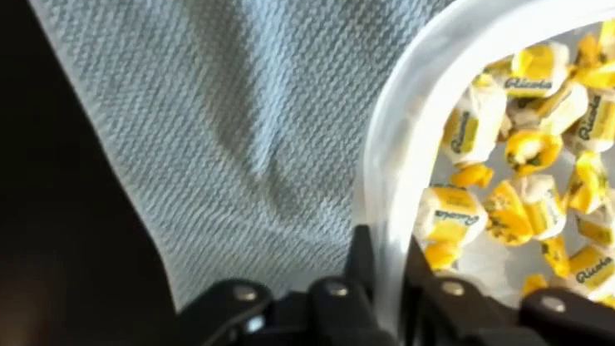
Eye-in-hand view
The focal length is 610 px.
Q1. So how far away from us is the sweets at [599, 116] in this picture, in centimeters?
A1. 21.8 cm.

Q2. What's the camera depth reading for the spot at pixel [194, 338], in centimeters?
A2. 10.6 cm.

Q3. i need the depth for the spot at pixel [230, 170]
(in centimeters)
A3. 33.7 cm.

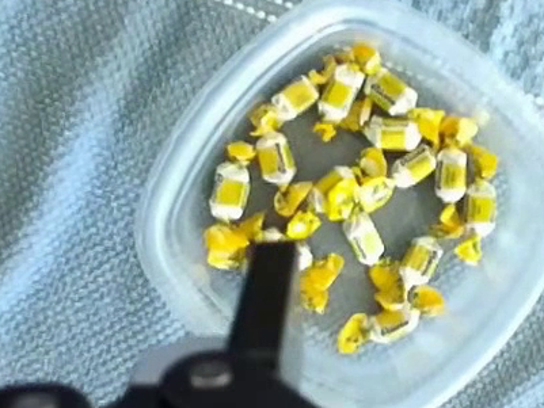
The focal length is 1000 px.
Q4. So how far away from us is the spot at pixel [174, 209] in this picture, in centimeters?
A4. 48.4 cm.

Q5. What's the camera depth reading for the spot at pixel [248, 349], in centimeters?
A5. 12.6 cm.

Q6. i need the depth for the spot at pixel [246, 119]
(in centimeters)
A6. 47.9 cm.

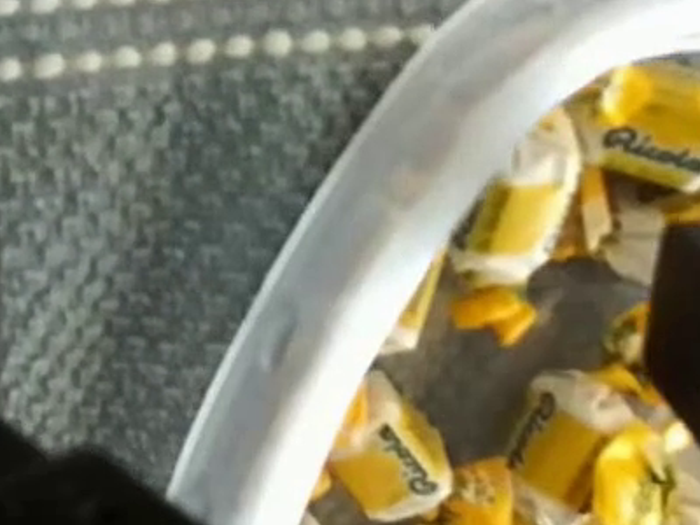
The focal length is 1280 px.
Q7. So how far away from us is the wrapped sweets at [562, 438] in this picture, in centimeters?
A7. 20.5 cm.

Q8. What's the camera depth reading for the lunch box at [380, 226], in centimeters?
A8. 17.1 cm.

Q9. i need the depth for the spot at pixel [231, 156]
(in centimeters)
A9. 18.5 cm.

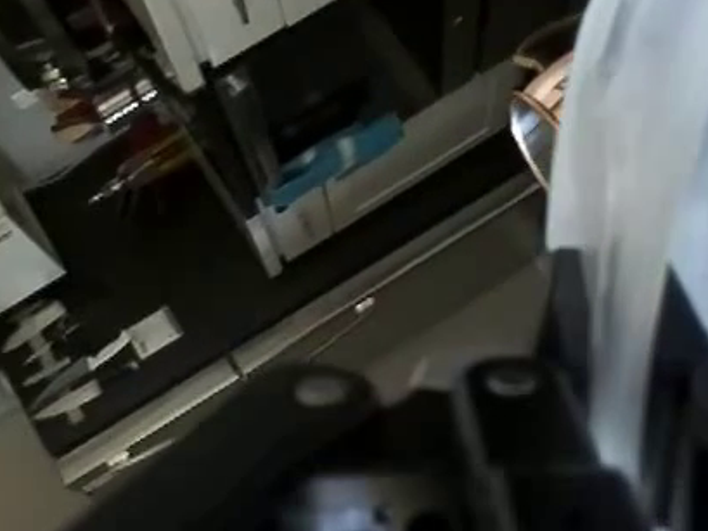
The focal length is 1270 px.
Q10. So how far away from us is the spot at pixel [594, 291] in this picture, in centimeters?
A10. 15.6 cm.

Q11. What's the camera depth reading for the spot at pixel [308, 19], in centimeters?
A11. 227.3 cm.

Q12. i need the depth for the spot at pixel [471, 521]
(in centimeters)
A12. 12.1 cm.

